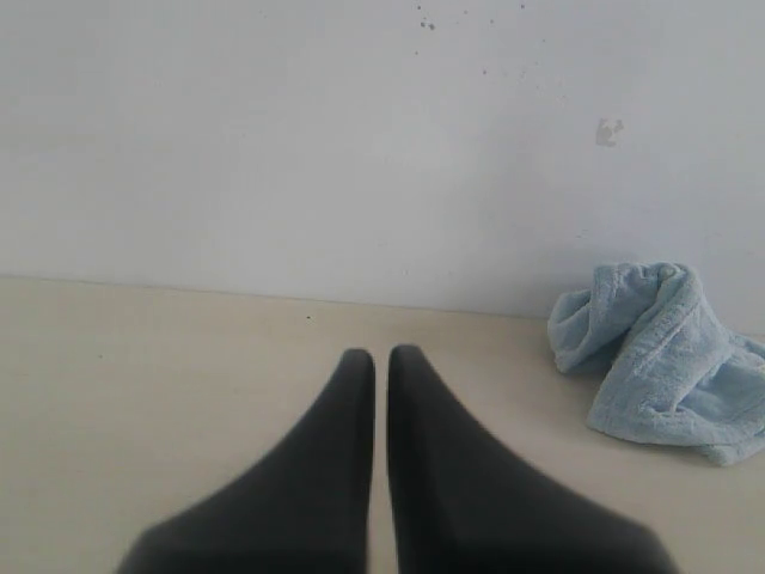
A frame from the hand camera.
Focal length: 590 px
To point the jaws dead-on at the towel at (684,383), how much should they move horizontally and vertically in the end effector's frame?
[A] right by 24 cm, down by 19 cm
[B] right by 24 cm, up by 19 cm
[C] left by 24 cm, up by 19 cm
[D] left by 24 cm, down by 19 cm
A
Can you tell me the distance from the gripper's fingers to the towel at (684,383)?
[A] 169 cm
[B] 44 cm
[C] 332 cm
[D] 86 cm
B
